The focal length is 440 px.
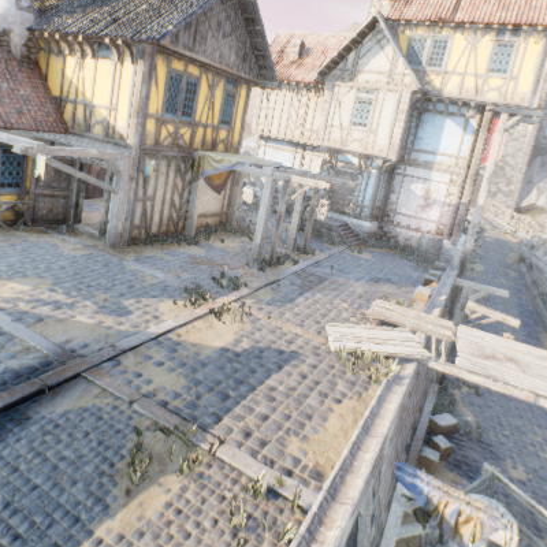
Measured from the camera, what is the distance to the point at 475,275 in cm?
2599

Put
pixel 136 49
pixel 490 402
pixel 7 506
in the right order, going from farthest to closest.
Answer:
pixel 490 402
pixel 136 49
pixel 7 506

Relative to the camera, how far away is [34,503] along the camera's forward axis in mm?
4817

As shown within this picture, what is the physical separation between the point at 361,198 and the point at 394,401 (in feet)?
44.6

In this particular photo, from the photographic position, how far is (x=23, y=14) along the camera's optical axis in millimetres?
12141

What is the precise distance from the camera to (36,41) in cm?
1280

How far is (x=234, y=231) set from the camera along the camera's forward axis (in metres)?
16.9

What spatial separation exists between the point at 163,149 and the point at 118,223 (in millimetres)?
2659

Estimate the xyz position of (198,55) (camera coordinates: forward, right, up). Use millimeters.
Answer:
(12629, -2301, 6760)

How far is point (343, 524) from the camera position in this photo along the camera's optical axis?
5271mm

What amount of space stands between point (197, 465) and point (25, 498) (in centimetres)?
187

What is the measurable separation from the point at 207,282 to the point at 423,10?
50.4 ft

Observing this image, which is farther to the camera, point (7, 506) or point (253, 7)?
point (253, 7)

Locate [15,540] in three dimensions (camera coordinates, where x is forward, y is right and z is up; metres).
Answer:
(4.43, -2.41, -2.44)

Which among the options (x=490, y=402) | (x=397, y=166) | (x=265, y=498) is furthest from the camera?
(x=397, y=166)

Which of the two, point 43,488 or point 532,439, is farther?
point 532,439

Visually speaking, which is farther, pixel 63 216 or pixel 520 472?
pixel 63 216

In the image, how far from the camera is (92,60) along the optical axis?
12.1 metres

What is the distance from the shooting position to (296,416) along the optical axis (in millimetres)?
7041

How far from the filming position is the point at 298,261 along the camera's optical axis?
1466cm

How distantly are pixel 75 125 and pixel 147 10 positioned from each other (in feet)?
13.4

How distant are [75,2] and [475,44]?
15.3 m

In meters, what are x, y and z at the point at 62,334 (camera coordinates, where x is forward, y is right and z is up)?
(7.86, -3.73, -1.02)
